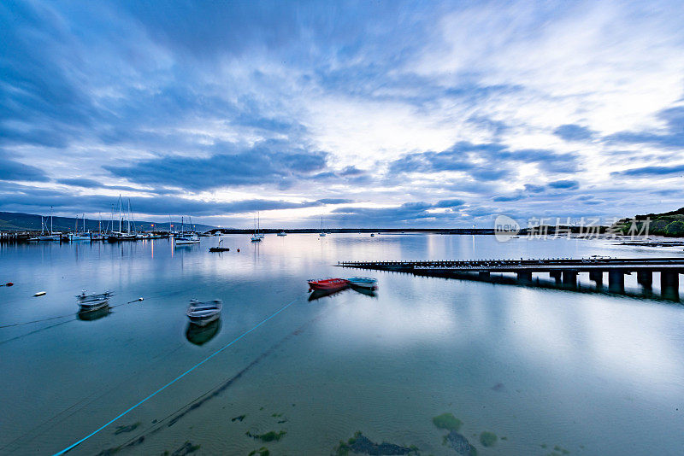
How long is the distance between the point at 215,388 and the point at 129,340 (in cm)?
857

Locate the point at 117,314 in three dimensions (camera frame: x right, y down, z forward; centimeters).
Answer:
(-1686, 652, 2002)

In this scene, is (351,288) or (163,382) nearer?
(163,382)

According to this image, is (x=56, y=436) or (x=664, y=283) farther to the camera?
(x=664, y=283)

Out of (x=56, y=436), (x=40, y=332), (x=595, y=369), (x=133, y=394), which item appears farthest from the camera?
(x=40, y=332)

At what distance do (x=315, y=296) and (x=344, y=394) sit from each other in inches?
636

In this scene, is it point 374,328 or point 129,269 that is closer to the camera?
point 374,328

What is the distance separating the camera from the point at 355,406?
948 cm

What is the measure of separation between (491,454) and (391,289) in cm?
2220

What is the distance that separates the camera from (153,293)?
2717 centimetres

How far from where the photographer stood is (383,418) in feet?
29.0

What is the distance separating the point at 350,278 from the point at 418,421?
2133 cm

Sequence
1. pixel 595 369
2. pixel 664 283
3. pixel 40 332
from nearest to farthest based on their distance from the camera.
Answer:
pixel 595 369
pixel 40 332
pixel 664 283

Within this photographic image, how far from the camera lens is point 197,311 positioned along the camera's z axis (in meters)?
17.4

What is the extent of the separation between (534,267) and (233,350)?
1434 inches

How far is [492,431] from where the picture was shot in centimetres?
833

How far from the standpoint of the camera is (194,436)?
7.86 m

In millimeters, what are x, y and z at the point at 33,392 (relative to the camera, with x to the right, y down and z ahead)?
(-11797, 6299, 10195)

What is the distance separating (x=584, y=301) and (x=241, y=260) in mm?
54585

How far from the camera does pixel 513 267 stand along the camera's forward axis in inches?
1348

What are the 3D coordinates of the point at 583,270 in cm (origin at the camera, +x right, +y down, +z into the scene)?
(2897, 508, 3195)

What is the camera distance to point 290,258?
6356cm

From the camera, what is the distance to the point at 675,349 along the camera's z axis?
14.6 meters
